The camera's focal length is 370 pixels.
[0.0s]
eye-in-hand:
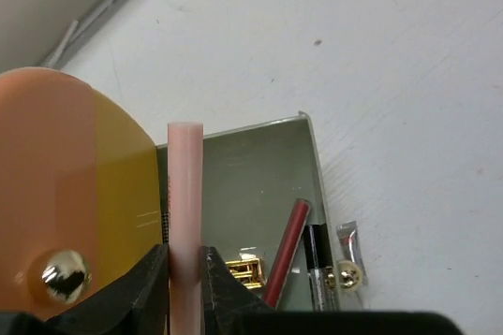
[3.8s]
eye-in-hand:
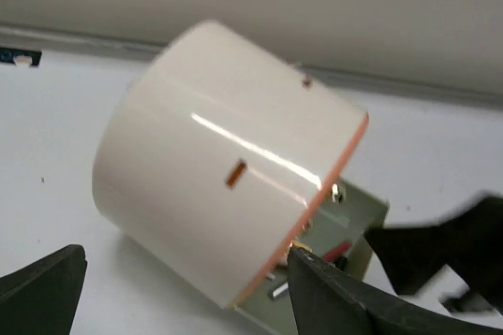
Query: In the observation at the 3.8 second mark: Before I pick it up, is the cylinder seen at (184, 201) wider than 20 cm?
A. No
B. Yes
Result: A. No
